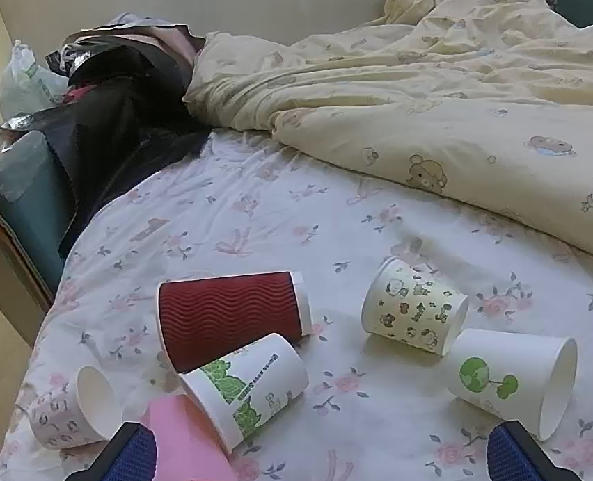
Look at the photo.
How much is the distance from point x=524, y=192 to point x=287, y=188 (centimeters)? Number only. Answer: 34.7
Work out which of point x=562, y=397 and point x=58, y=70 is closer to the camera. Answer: point x=562, y=397
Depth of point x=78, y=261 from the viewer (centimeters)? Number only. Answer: 58.8
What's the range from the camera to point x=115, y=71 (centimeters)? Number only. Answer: 107.4
